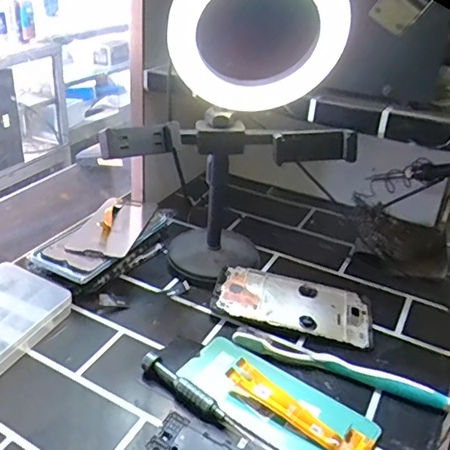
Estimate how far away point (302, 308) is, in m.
0.51
